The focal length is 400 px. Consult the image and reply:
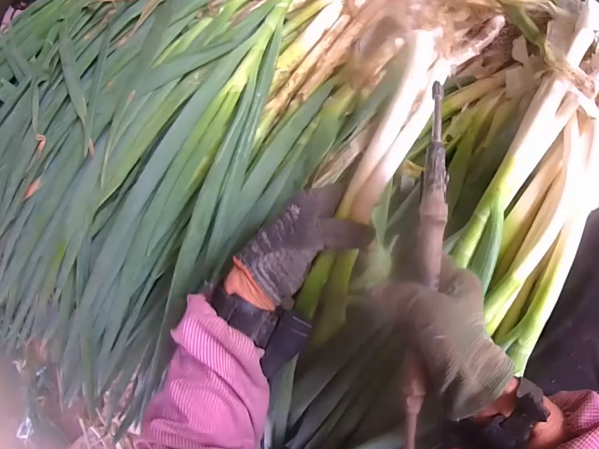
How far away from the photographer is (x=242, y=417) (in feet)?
1.137

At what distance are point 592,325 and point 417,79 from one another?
30.2 cm

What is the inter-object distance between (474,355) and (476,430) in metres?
0.066

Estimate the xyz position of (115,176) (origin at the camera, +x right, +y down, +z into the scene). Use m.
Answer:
(-0.228, -0.060, 0.450)

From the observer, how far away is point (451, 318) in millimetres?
241

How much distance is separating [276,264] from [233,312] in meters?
0.058

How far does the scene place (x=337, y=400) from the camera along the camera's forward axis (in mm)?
395

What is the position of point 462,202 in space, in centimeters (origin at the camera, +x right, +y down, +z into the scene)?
(21.0, -3.0, 48.9)

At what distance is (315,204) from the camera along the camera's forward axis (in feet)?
1.237

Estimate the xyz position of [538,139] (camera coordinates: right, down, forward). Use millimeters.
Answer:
(246, -96, 361)

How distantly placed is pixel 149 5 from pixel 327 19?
24.1 cm

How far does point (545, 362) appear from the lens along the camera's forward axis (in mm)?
311

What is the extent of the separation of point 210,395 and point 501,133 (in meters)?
0.458

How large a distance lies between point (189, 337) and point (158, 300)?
0.801ft

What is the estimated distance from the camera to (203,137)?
466 mm

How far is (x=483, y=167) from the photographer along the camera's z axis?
0.474 meters

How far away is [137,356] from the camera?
548 mm

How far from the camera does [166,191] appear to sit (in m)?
0.470
